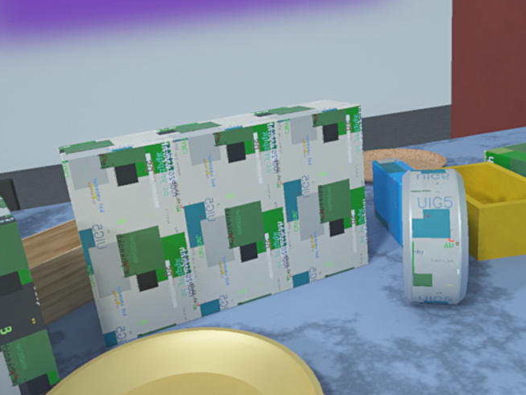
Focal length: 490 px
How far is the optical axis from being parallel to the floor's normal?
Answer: 72°
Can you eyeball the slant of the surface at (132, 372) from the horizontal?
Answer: 34°
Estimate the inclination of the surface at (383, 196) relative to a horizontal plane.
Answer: 90°
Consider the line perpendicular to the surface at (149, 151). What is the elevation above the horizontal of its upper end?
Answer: 0°
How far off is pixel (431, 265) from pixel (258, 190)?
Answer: 11.7 centimeters
